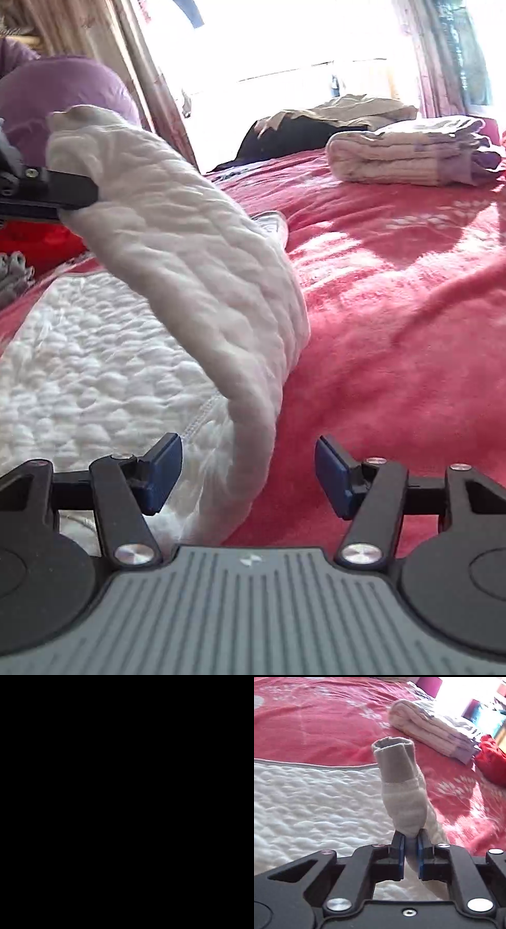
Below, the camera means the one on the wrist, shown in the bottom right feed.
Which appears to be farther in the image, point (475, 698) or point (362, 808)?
point (475, 698)

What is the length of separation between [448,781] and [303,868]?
449 millimetres

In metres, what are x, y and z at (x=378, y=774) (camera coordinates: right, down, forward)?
(-0.003, -0.046, 0.381)

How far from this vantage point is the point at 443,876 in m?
0.097

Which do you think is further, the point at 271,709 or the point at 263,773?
the point at 271,709

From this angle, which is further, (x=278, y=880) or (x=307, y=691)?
(x=307, y=691)

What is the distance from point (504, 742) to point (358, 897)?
1.433 metres

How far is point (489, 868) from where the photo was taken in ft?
0.277

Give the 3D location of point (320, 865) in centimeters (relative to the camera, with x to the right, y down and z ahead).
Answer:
(-2.3, 2.4, 8.7)

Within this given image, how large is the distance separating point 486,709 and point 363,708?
1.304 m

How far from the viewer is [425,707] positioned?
60.0 cm

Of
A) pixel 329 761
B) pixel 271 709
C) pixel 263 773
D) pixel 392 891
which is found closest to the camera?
pixel 392 891

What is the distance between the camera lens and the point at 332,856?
95 mm

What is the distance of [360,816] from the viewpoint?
0.327m

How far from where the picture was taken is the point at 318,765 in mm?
385

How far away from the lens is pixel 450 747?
553 mm

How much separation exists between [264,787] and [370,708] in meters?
0.452

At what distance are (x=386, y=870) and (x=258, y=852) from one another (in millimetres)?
193

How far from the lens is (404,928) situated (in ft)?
0.183

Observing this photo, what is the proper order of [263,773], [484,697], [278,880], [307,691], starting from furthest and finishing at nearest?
[484,697] → [307,691] → [263,773] → [278,880]

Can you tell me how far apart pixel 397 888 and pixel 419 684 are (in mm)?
2273

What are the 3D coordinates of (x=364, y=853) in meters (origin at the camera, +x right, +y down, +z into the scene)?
(-0.007, 0.021, 0.098)

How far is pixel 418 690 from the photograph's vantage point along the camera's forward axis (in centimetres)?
104.2
